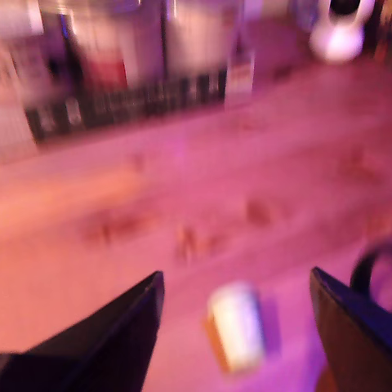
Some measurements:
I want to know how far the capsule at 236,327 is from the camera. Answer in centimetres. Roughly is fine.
22 cm

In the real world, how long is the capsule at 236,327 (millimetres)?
60 mm

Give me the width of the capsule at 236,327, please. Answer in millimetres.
30 mm

